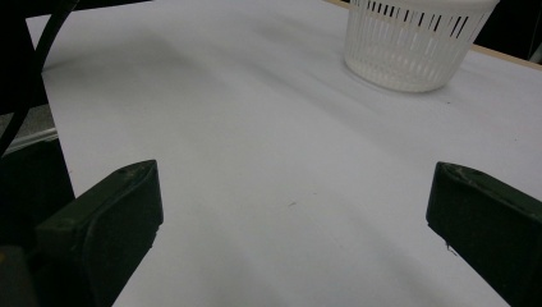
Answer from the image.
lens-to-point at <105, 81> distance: 32 centimeters
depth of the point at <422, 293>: 15 centimeters
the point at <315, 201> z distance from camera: 20 centimeters
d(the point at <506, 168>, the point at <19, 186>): 41 centimeters
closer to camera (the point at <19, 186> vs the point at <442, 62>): The point at <19, 186>
